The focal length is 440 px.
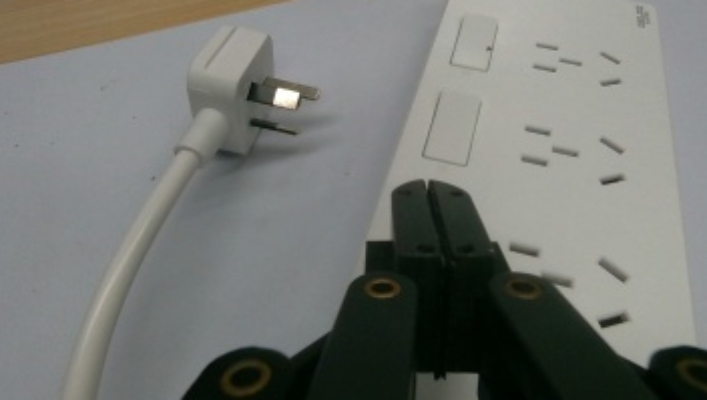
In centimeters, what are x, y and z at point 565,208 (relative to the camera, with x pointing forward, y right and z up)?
(12.1, 6.1, -0.2)

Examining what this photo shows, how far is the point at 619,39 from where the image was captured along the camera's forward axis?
16.0 centimetres

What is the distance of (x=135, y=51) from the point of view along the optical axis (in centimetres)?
20.1

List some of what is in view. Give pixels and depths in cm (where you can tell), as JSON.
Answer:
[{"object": "thick white cord", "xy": [127, 286]}, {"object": "white power strip", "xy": [547, 145], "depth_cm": 13.3}]

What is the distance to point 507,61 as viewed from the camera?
154 millimetres

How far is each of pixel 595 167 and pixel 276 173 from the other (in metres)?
0.108

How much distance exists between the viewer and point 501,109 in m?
0.142

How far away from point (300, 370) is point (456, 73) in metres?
0.122

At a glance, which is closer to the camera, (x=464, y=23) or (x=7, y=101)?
(x=464, y=23)

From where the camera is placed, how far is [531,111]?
14.1 centimetres

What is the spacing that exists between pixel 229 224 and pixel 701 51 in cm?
22.3

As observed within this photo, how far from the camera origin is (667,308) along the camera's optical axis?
4.11 inches

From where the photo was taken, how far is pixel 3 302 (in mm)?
139

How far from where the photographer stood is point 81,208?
0.157 m

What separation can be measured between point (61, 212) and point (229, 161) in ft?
0.192

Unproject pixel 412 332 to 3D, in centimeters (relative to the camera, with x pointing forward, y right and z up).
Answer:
(6.1, 0.8, -1.9)

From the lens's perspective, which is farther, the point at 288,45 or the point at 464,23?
the point at 288,45

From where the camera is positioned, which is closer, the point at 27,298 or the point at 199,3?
the point at 27,298
